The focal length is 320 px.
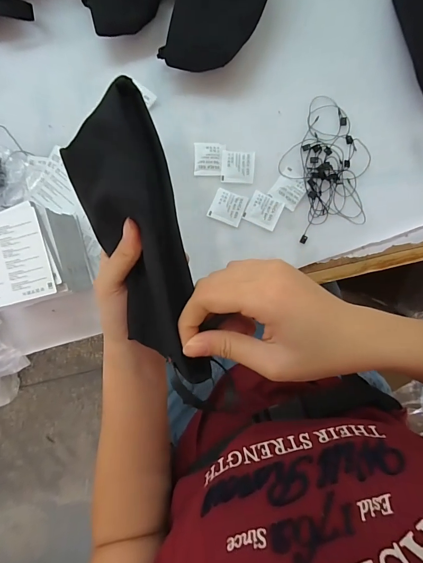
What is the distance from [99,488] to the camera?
0.325 meters

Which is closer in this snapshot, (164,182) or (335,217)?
(164,182)

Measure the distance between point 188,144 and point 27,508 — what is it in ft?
4.722

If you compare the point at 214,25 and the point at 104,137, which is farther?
the point at 214,25

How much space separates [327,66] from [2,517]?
164.7 cm

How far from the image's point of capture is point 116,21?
1.194 feet

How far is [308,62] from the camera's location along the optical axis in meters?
0.371

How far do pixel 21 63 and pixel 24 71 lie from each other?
0.010 metres

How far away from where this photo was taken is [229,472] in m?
0.269

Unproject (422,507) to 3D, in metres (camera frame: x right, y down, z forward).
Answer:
(0.133, 0.141, 0.204)

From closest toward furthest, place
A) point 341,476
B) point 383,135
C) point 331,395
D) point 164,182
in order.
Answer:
point 164,182 < point 341,476 < point 331,395 < point 383,135

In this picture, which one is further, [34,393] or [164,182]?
[34,393]

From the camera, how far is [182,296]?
211 millimetres

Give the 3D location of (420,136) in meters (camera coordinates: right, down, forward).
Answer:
(0.264, -0.184, 0.376)

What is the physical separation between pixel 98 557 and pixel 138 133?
1.173 feet

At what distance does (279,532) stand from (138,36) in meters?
0.521

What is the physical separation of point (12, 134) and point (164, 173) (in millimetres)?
325

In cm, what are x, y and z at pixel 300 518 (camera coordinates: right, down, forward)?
(5.9, 15.4, 21.9)

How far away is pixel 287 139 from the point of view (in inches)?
15.30

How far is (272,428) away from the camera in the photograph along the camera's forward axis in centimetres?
29.7

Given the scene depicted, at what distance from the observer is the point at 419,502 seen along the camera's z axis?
20.7 centimetres

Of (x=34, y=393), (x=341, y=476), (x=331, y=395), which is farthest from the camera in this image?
(x=34, y=393)

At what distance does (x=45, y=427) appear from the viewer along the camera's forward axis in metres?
1.224
